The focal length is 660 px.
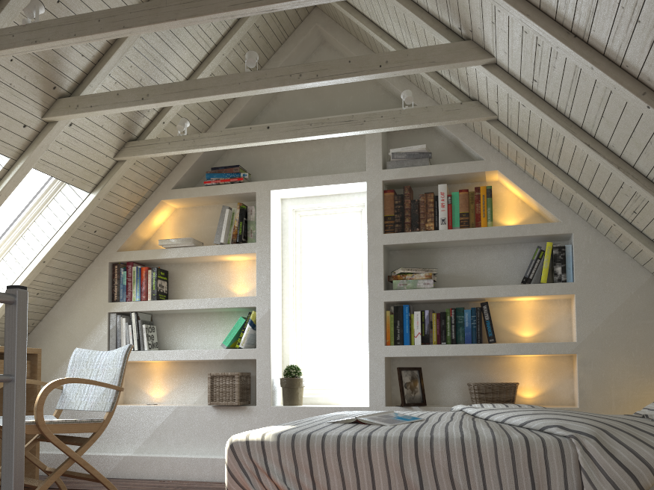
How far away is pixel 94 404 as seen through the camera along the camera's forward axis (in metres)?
3.08

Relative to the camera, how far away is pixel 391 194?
13.0 feet

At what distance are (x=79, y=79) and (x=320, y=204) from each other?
5.22ft

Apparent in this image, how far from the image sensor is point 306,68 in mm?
2934

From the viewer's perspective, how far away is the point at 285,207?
429cm

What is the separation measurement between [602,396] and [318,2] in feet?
7.95

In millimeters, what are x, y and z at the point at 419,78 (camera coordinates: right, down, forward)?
(512, -913, 3802)

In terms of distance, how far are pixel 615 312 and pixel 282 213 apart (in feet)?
6.78

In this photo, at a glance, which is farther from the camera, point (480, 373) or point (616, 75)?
point (480, 373)

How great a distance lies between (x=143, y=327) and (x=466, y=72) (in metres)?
2.48

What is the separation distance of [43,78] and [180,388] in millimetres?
2068

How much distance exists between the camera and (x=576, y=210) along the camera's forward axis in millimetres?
3562

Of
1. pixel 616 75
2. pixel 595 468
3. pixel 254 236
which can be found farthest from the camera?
pixel 254 236

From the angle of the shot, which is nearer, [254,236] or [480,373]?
[480,373]

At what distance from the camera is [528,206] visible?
3.89m

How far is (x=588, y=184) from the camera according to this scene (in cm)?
309

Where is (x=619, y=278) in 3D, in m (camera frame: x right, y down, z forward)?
(1.54, 0.18, 3.49)

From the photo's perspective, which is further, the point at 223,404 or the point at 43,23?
the point at 223,404

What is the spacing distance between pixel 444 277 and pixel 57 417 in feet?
7.51

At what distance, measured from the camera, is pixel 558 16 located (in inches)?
82.3

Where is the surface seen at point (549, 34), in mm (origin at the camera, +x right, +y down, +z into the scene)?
(680, -635, 2123)

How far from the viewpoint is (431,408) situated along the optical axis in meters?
3.61

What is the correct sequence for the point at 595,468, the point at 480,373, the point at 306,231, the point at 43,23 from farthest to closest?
1. the point at 306,231
2. the point at 480,373
3. the point at 43,23
4. the point at 595,468
